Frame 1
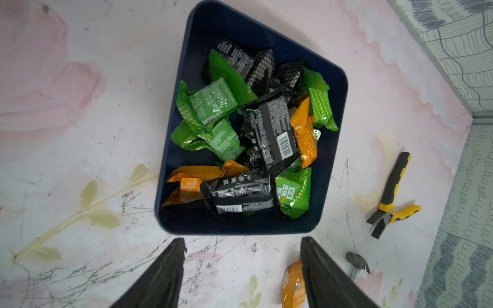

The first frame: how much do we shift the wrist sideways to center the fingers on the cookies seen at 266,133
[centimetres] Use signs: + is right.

+2.3

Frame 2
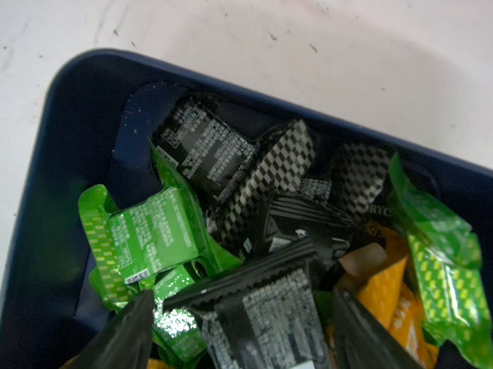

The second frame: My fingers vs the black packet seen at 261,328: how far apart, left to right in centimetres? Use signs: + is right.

+0.7

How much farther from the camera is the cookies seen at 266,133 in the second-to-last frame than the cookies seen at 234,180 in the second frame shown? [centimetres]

5.4

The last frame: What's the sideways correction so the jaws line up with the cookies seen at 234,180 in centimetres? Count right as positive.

-0.4

